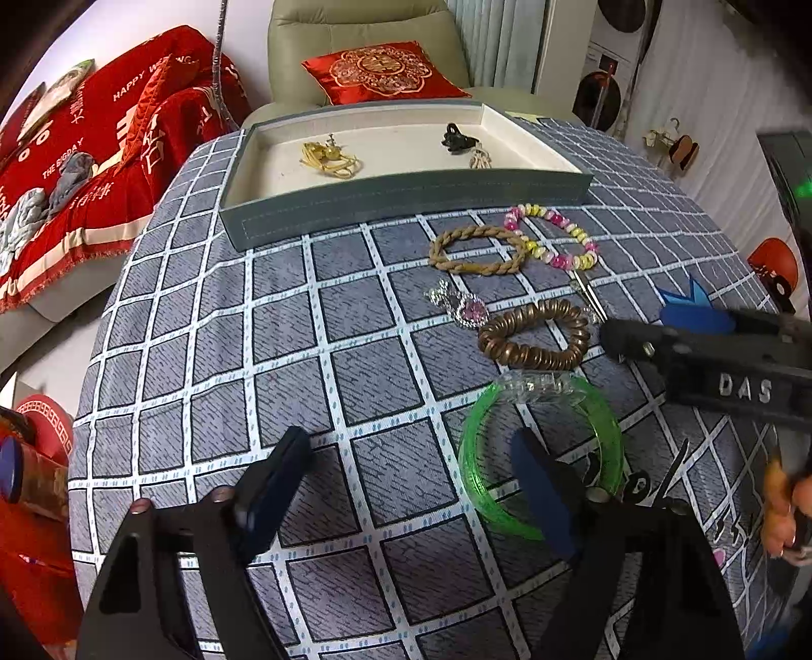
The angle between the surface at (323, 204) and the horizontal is 87 degrees.
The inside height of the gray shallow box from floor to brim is 0.031 metres.
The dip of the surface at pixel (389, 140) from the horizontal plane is 1 degree.
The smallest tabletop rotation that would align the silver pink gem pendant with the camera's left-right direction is 54 degrees.
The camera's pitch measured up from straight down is 35 degrees.
